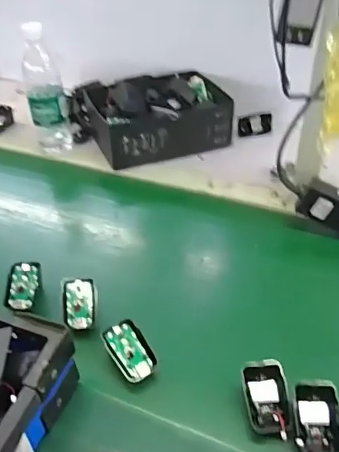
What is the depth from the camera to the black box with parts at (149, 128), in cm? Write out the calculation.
Opposite edges: (90, 125), (233, 116)
Real span parallel to the image plane ≈ 27.6 cm
Apparent span = sqrt((233 - 90)^2 + (125 - 116)^2) = 143 px
Focal length ≈ 470 px
Distance = focal length * real span / apparent span = 470 * 27.6 / 143 = 90.7 cm
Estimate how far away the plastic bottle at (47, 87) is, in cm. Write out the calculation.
Opposite edges: (26, 22), (60, 152)
Real span parallel to the image plane ≈ 24.1 cm
Apparent span = sqrt((60 - 26)^2 + (152 - 22)^2) = 134 px
Distance = focal length * real span / apparent span = 470 * 24.1 / 134 = 84.5 cm
